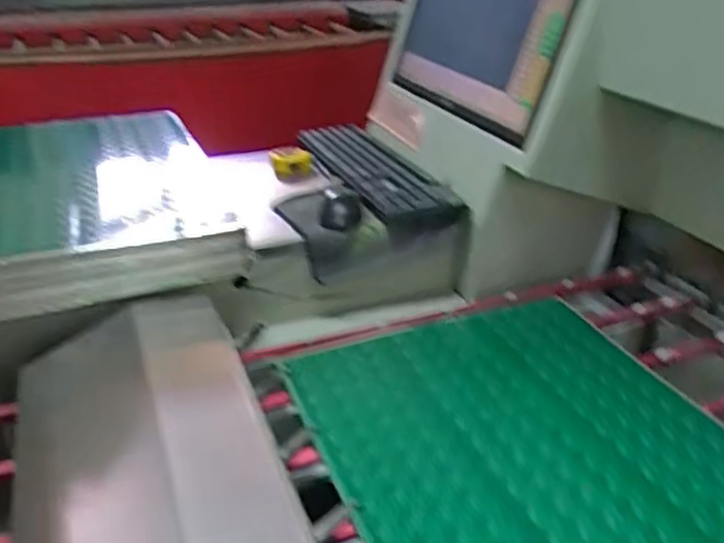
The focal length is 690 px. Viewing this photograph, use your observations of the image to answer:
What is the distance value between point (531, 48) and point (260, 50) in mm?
1310

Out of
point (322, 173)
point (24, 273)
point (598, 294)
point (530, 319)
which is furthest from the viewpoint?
point (322, 173)

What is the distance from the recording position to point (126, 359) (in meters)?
0.754

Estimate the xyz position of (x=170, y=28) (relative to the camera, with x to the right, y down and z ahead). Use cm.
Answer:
(-55.9, -71.3, 205.1)

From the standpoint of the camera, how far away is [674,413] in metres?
0.739

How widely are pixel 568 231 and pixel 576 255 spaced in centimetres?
4.9

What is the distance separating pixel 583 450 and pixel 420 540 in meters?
0.197

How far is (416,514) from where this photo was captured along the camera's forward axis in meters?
0.613

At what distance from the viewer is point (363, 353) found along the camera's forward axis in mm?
838

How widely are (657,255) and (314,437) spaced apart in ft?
2.159

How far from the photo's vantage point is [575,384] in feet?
2.550

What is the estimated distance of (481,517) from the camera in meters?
0.614

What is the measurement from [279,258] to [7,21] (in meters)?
1.827

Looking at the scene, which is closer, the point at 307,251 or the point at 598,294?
the point at 307,251

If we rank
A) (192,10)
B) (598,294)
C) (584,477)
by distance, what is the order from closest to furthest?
1. (584,477)
2. (598,294)
3. (192,10)

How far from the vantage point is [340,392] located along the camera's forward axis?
0.764 meters

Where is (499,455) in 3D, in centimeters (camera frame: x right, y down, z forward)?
(13.7, 18.4, 68.5)

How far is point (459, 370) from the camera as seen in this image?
31.65 inches

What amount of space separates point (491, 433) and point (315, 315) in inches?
14.42

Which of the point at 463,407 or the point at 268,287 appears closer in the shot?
the point at 463,407

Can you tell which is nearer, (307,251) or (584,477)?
(584,477)

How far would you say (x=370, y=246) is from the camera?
973mm

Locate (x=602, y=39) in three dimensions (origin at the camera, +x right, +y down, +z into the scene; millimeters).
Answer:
(303, -292, 861)
